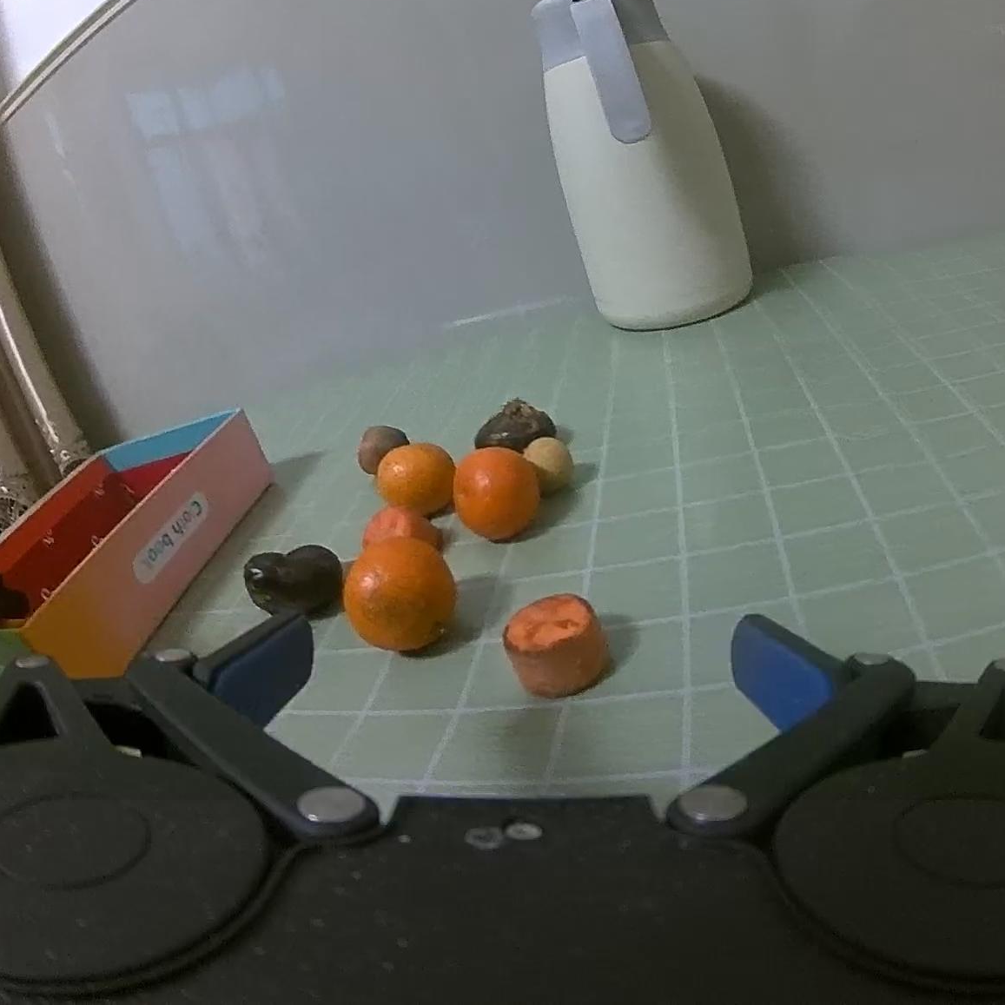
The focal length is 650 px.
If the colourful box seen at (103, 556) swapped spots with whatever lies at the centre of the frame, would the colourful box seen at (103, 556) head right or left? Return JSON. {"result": "right"}
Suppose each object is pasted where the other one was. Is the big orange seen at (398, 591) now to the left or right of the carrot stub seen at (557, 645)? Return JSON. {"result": "right"}
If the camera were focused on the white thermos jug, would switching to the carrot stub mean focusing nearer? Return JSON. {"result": "yes"}
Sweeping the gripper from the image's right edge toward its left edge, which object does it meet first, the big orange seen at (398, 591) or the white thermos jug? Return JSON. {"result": "the white thermos jug"}
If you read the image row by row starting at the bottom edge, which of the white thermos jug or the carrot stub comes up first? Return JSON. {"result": "the carrot stub"}
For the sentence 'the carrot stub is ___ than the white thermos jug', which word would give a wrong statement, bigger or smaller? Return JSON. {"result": "bigger"}
